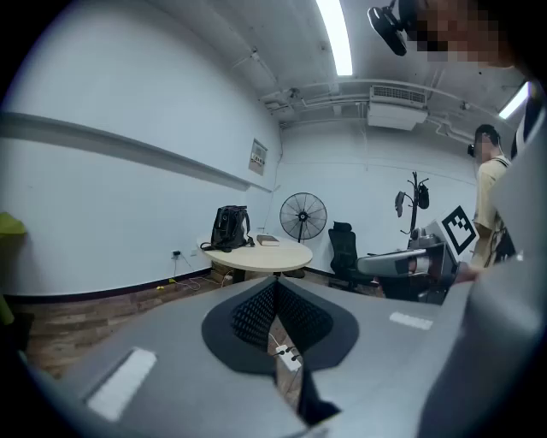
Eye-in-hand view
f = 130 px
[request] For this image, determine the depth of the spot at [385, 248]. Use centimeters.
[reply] 172.9 centimeters.
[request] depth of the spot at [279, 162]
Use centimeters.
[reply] 270.1 centimeters.
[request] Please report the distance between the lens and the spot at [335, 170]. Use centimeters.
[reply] 217.3 centimeters.
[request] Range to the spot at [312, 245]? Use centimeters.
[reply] 231.6 centimeters.
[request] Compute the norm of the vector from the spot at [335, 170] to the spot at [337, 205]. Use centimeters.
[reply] 65.1 centimeters.
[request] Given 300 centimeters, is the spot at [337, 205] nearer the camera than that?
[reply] Yes.
